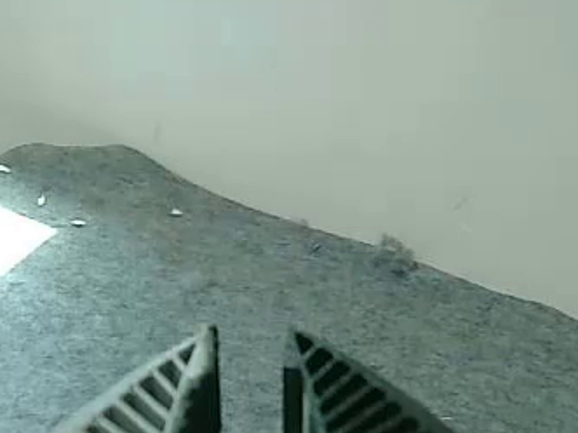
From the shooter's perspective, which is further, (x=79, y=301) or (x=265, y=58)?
(x=265, y=58)

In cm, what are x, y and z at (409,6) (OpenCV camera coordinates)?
(7.2, -12.5, 46.8)

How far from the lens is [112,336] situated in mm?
402

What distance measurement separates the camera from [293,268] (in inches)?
18.90

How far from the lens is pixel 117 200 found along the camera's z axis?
1.711ft

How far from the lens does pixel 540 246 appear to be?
1.596ft

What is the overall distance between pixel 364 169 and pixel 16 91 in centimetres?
32.0

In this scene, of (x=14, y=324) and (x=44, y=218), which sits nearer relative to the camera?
(x=14, y=324)

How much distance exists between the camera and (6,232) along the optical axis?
472 mm

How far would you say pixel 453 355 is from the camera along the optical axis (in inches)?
16.74

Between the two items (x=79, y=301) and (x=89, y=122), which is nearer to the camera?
(x=79, y=301)

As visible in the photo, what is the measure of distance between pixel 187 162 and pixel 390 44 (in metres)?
0.198

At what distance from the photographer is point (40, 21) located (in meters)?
0.622

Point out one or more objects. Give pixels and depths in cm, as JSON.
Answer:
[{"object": "white wall", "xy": [531, 54], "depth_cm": 44.2}]

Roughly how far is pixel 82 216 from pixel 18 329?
0.116 meters

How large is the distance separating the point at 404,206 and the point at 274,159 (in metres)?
0.102

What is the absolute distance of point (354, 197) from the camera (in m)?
0.540

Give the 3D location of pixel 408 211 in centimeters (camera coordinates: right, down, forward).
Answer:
(8.0, -0.3, 52.4)
